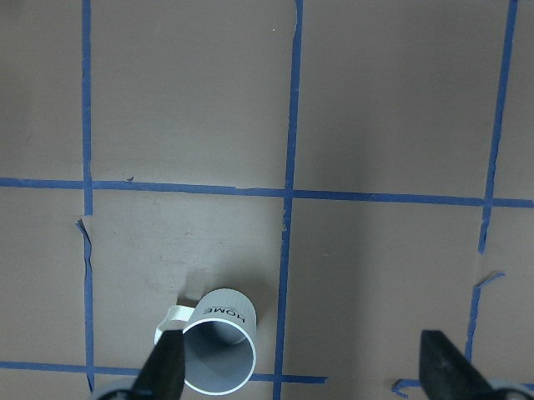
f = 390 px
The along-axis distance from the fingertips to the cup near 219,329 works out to 31.0 centimetres.
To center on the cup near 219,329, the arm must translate left.
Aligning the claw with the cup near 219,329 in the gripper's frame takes 7.4 centimetres left and 13.7 centimetres down.
